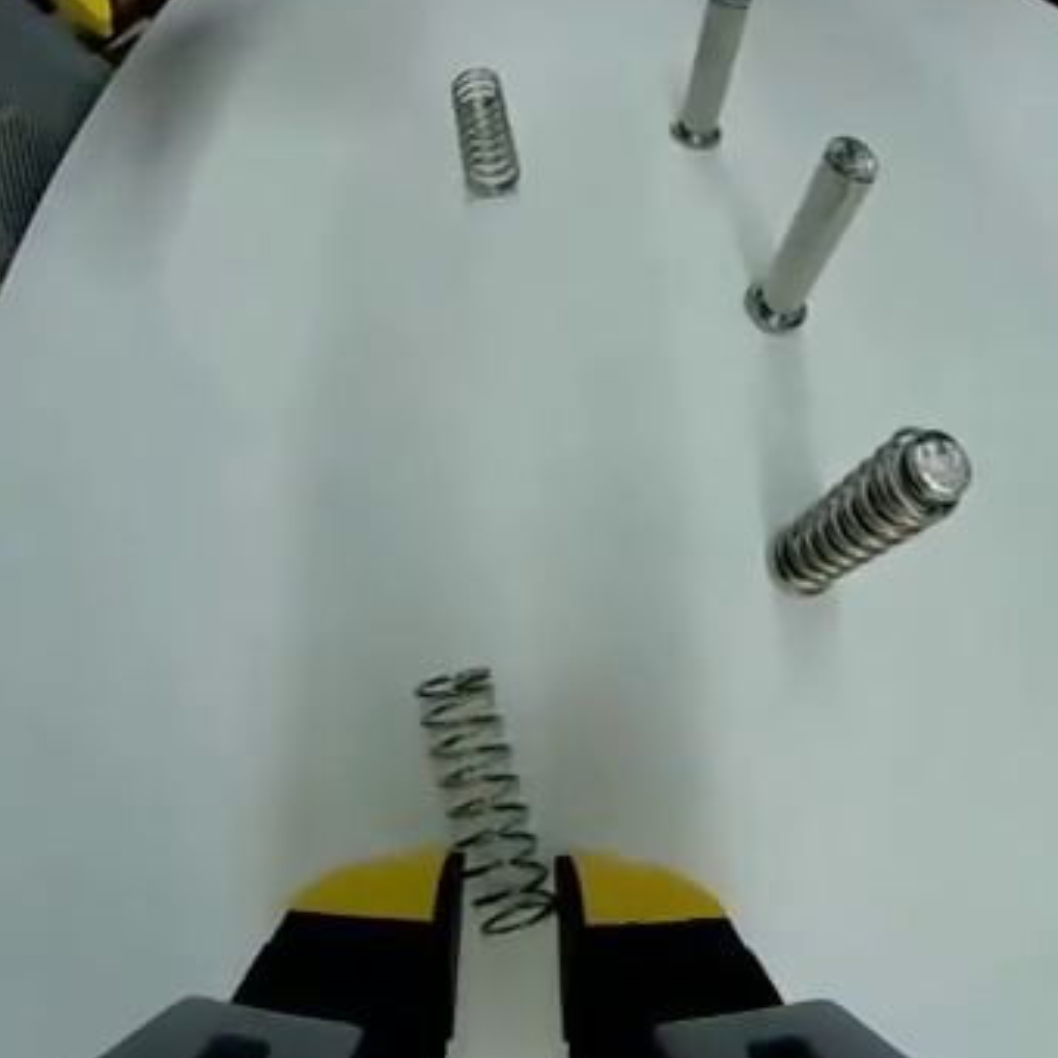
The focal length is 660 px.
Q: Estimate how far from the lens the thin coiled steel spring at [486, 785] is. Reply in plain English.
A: The camera is separated from the thin coiled steel spring at [486, 785] by 5.0 inches.
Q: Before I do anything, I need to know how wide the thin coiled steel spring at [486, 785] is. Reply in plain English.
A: Edge to edge, the thin coiled steel spring at [486, 785] spans 0.6 inches.
